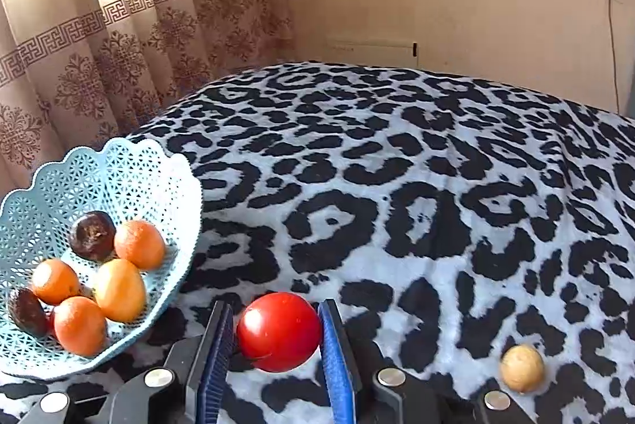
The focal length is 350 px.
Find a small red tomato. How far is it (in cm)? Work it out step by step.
Location: (279, 332)
Opposite edges: (249, 359), (308, 303)
Size in the image = √((308 − 249)² + (359 − 303)²) = 81 px
Physical size ≈ 2.7 cm
Distance = focal length × physical size ÷ size in the image = 350 × 2.7 ÷ 81 = 11.7 cm
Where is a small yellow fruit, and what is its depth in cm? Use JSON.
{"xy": [522, 363], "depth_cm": 14.2}
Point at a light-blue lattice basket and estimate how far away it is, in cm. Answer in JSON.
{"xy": [133, 179], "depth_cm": 30.0}
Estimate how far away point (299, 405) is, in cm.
17.5
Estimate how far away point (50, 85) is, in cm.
55.8
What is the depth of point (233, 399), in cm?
18.3
